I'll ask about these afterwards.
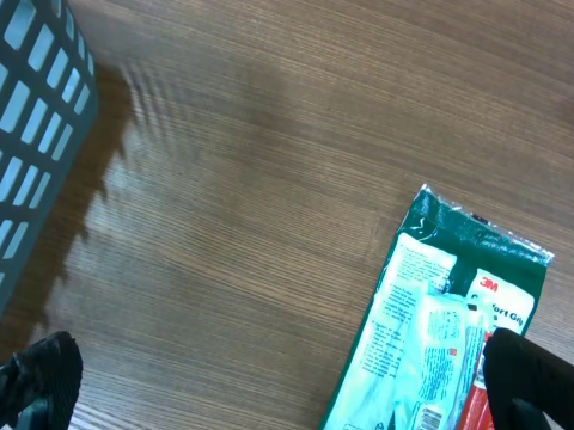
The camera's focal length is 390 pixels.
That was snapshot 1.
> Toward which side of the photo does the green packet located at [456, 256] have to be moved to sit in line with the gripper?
Left
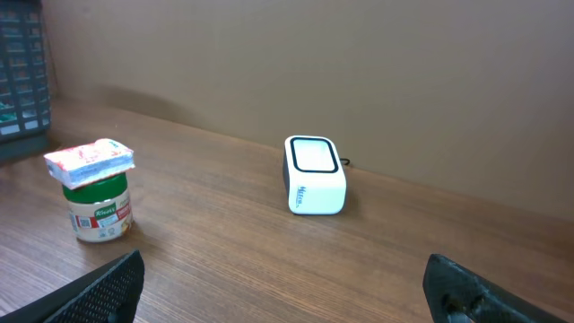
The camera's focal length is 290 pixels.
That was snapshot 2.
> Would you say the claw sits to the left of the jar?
No
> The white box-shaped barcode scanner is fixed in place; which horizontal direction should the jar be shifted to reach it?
Right
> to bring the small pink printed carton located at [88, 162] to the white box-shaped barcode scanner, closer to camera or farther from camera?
Farther
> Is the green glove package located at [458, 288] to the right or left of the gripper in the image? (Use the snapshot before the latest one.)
Right
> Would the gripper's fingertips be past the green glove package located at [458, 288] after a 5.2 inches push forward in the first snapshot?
No
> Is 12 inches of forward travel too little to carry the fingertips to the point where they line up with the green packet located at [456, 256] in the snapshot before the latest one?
No
